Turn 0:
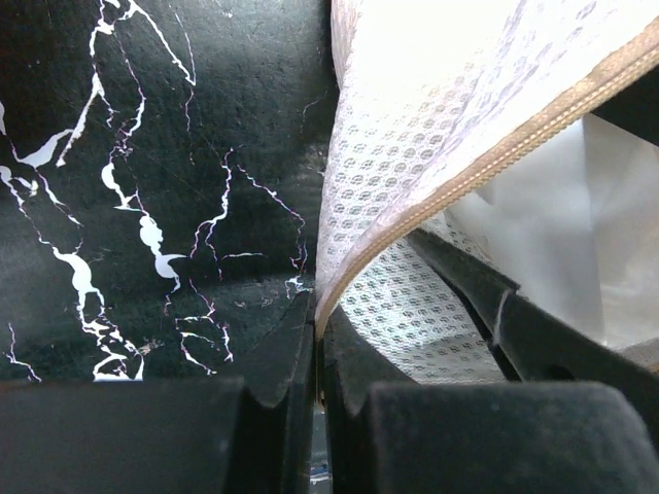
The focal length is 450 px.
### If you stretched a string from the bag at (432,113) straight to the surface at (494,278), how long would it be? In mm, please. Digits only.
46

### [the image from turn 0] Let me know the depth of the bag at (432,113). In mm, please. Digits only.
118

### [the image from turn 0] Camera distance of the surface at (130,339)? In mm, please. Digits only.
195

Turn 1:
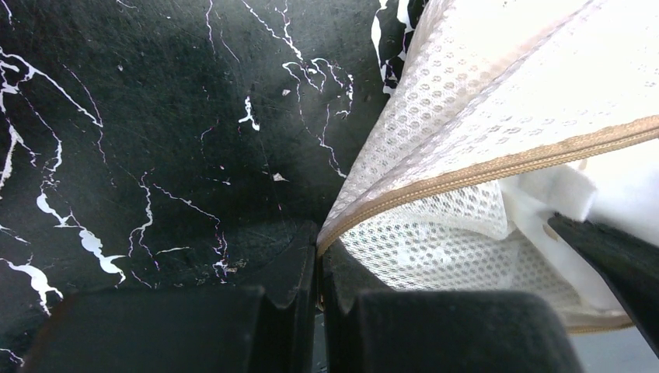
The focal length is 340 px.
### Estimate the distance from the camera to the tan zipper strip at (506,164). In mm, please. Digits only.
89

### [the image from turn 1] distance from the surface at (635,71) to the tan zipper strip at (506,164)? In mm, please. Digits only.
51

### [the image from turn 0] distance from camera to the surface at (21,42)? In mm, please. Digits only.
143

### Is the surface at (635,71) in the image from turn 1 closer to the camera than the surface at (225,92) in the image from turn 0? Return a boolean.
True

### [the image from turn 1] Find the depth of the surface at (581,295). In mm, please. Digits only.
149

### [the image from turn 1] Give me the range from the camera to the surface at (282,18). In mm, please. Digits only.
140

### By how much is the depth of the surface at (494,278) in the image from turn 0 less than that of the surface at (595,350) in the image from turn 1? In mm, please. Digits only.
224

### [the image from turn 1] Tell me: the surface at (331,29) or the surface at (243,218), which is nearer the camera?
surface at (331,29)

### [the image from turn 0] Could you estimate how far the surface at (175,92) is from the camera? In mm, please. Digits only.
158

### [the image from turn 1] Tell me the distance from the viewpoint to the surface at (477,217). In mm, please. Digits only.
153

